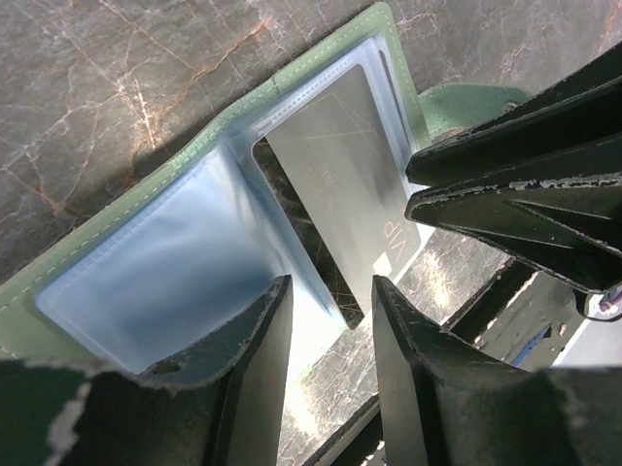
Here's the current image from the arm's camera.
> Who's farther from the camera here, the surface at (532,47) or the surface at (586,111)?
The surface at (532,47)
> Depth estimate for the surface at (553,187), please.
12.3 cm
> Tell me the distance from the viewpoint to the surface at (424,321).
10.0 cm
